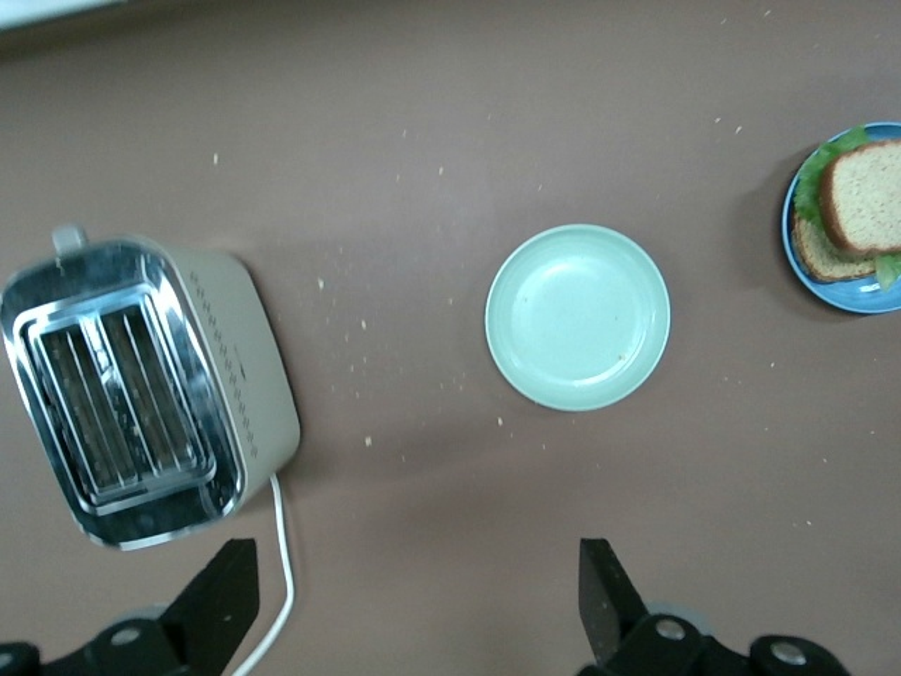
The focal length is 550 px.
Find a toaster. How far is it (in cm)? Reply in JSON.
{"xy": [148, 369], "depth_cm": 44.8}
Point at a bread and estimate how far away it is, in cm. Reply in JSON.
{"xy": [862, 182], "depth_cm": 54.2}
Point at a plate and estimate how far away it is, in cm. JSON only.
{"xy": [577, 310], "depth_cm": 59.9}
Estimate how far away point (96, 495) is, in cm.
43.8
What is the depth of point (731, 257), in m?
0.599
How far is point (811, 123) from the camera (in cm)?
58.5
